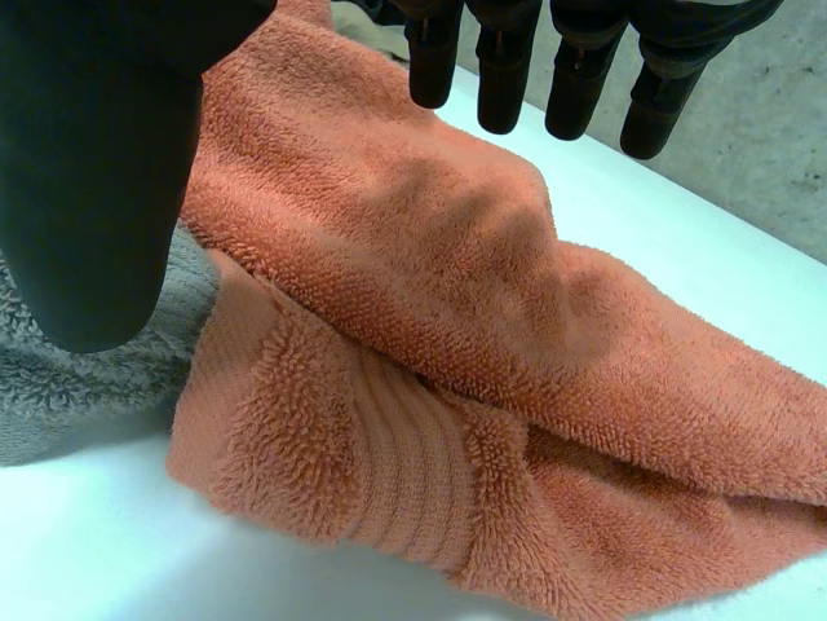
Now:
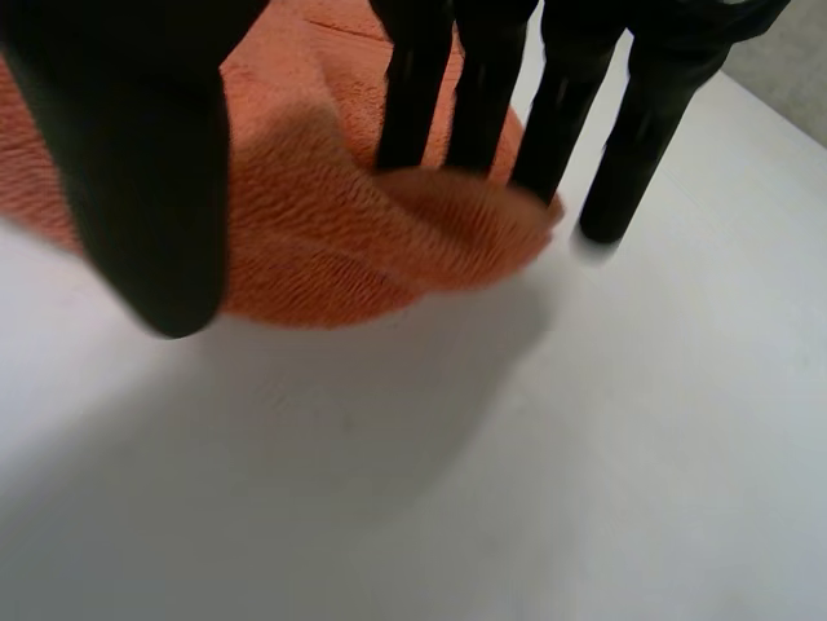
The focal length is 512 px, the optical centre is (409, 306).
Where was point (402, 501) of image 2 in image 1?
out of view
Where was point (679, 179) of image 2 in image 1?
[815, 354]
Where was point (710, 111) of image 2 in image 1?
[800, 285]
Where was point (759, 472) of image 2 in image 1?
out of view
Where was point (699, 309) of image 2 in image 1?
out of view
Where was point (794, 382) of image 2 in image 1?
out of view
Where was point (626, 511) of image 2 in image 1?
out of view
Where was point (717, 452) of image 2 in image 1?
out of view
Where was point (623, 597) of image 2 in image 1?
out of view
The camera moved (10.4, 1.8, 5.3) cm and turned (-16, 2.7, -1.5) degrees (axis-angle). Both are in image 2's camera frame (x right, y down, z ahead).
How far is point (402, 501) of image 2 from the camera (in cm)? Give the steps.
Same point in image 1: out of view, so can't triangulate
Depth ≈ 13.1 cm
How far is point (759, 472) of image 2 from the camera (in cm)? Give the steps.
Same point in image 1: out of view, so can't triangulate
Depth ≈ 18.9 cm
